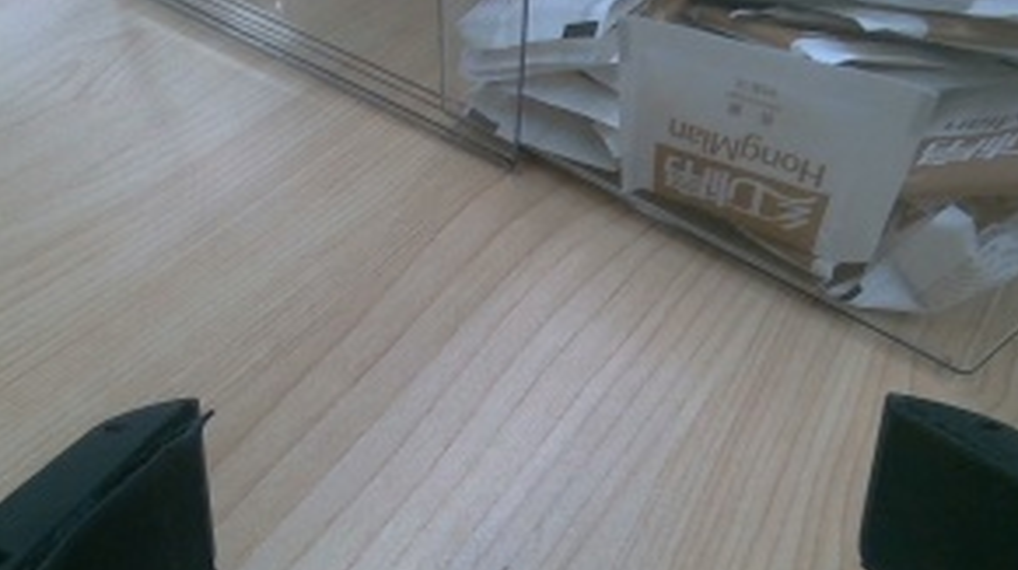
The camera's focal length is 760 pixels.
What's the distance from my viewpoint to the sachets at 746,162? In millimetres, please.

177

